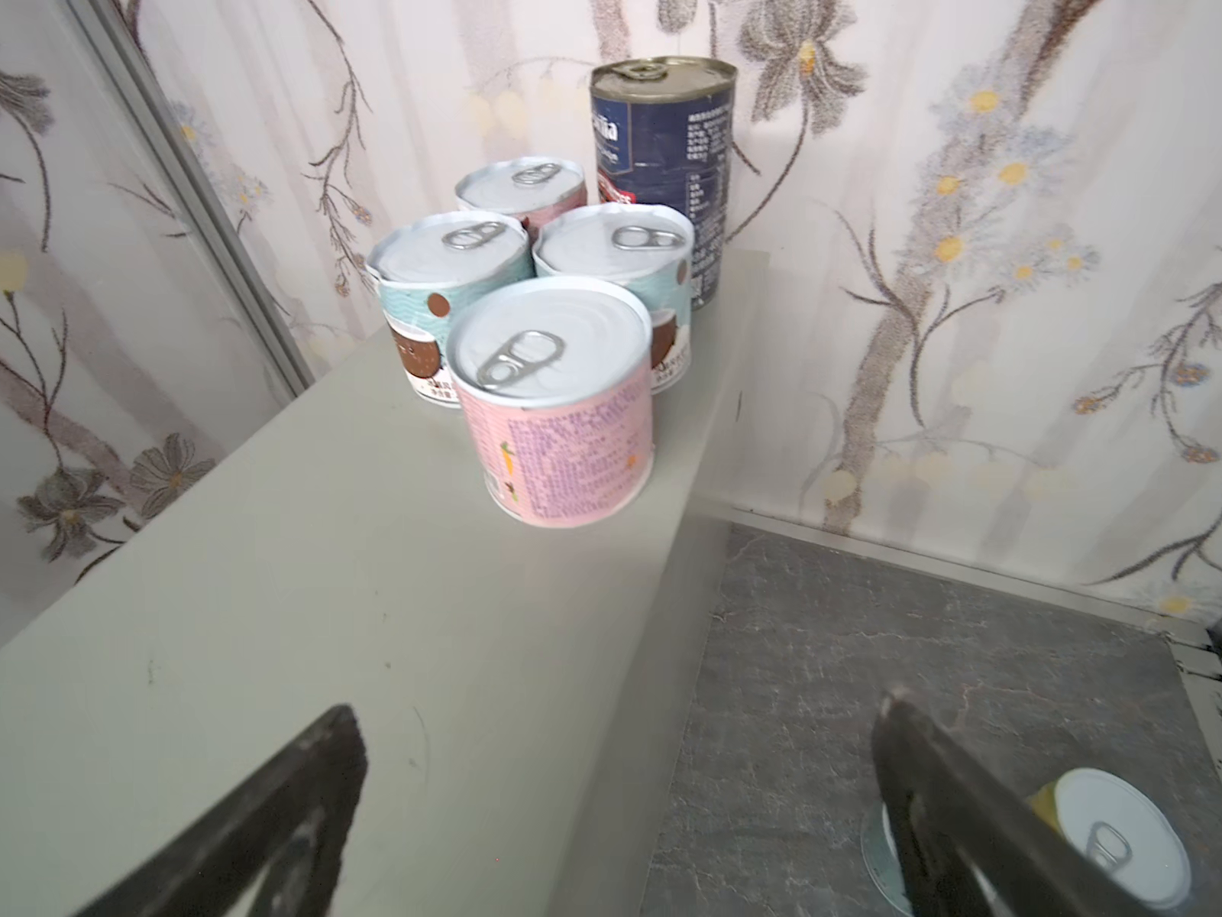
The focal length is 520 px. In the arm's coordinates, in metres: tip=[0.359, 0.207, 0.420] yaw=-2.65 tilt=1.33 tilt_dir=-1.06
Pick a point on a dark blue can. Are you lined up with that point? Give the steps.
Dark blue can: pixel (661, 100)
Spot straight below the gripper: (631, 839)
Error right in the picture: about 0.028 m
Error up in the picture: about 0.230 m
Picture right, in the arm's axes = (cos(yaw), sin(yaw)) = (cos(-2.65), sin(-2.65)) = (-0.882, -0.472)
Picture up, in the arm's axes = (-sin(yaw), cos(yaw)) = (0.472, -0.882)
Move = error right * picture right + error up * picture up = 0.028 * (-0.882, -0.472) + 0.230 * (0.472, -0.882) = (0.084, -0.216) m
Target = tip + move = (0.359, 0.207) + (0.084, -0.216) = (0.443, -0.009) m
Length of the move = sqrt(0.084^2 + (-0.216)^2) = 0.232 m
Lined up (within 0.02 m)? 0.232 >= 0.02, so no
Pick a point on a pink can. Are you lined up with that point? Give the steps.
Pink can: pixel (549, 345)
Spot straight below the gripper: (631, 839)
Error right in the picture: about -0.021 m
Error up in the picture: about 0.124 m
Picture right, in the arm's axes = (cos(yaw), sin(yaw)) = (cos(-2.65), sin(-2.65)) = (-0.882, -0.472)
Picture up, in the arm's axes = (-sin(yaw), cos(yaw)) = (0.472, -0.882)
Move = error right * picture right + error up * picture up = -0.021 * (-0.882, -0.472) + 0.124 * (0.472, -0.882) = (0.077, -0.099) m
Target = tip + move = (0.359, 0.207) + (0.077, -0.099) = (0.436, 0.108) m
Length of the move = sqrt(0.077^2 + (-0.099)^2) = 0.125 m
Lined up (within 0.02 m)? 0.125 >= 0.02, so no
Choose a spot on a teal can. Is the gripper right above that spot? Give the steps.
Teal can: pixel (621, 243)
Spot straight below the gripper: (631, 839)
Error right in the picture: about 0.006 m
Error up in the picture: about 0.194 m
Picture right, in the arm's axes = (cos(yaw), sin(yaw)) = (cos(-2.65), sin(-2.65)) = (-0.882, -0.472)
Picture up, in the arm's axes = (-sin(yaw), cos(yaw)) = (0.472, -0.882)
Move = error right * picture right + error up * picture up = 0.006 * (-0.882, -0.472) + 0.194 * (0.472, -0.882) = (0.086, -0.174) m
Target = tip + move = (0.359, 0.207) + (0.086, -0.174) = (0.445, 0.033) m
Length of the move = sqrt(0.086^2 + (-0.174)^2) = 0.194 m
Lined up (within 0.02 m)? 0.194 >= 0.02, so no
